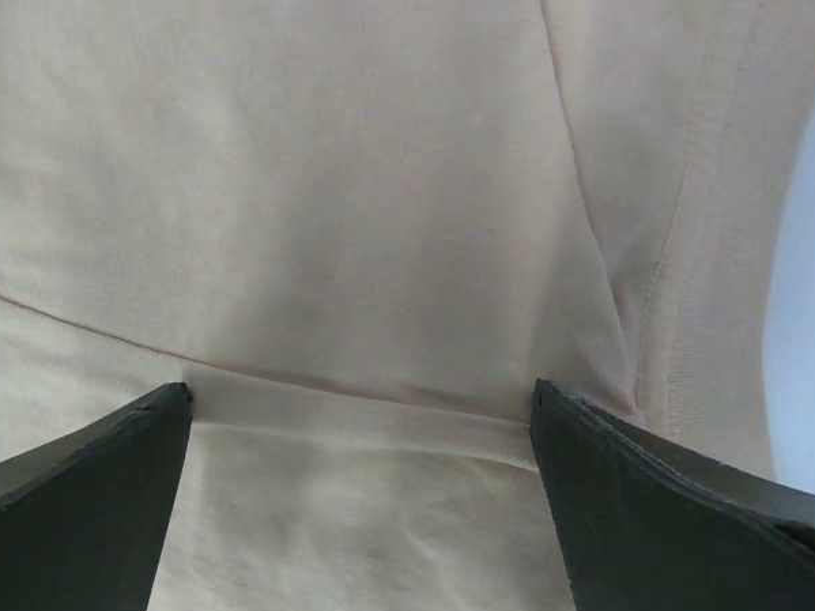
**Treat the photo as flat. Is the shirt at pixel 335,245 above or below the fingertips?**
Above.

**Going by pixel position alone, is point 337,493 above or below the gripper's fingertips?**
Below.

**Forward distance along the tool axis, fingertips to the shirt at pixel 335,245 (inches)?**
1 in forward.

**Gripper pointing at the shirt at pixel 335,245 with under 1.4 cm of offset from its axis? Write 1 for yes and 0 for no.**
0

